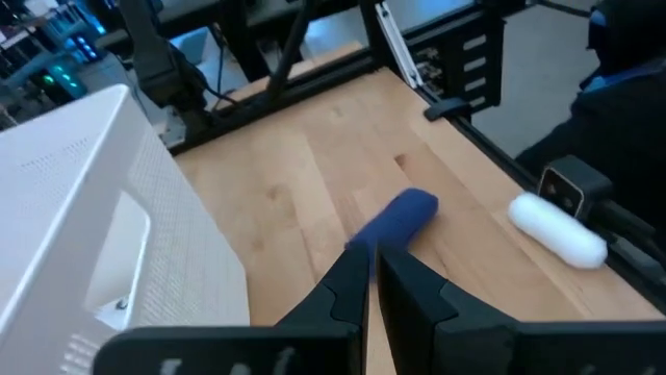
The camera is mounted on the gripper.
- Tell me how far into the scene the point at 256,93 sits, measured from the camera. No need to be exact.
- roughly 62 cm
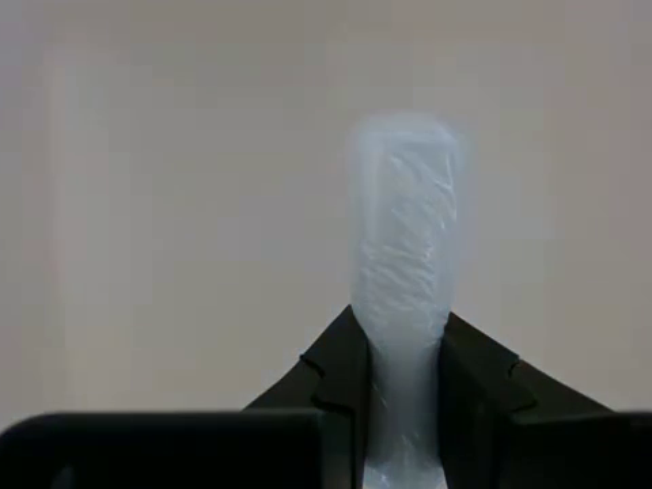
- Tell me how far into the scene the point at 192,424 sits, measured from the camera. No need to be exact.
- roughly 4 cm
